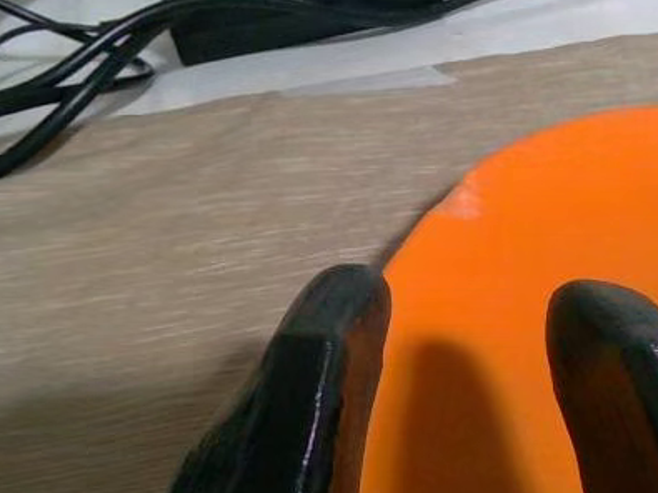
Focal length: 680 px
Q1. From this vantage point, how far off is pixel (560, 60)?
A1. 27.2 centimeters

Q2. Tell me how far into the scene pixel (115, 74) sits, measured from the camera.
A2. 28.3 centimeters

Q3. Which is at less depth: pixel (595, 12) or pixel (332, 227)?
A3. Pixel (332, 227)

